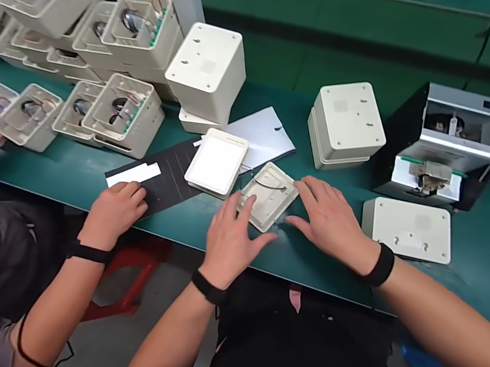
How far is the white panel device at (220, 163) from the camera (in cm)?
51.1
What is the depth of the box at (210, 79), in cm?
46.8
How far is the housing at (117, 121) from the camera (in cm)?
52.8
